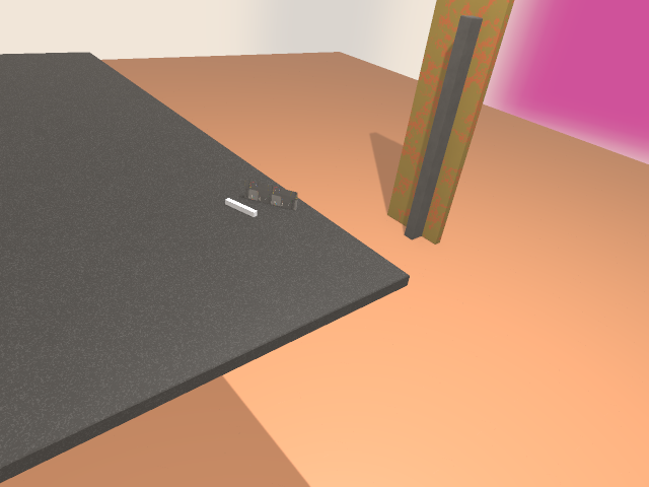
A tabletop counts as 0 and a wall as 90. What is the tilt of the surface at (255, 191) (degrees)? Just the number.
90
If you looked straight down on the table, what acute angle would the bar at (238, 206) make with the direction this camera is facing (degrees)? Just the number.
62
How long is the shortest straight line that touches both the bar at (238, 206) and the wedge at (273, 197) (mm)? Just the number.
47
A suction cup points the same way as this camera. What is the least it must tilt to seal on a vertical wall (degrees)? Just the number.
32
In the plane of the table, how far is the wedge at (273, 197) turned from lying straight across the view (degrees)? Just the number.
15
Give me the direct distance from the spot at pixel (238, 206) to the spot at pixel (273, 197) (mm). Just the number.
91
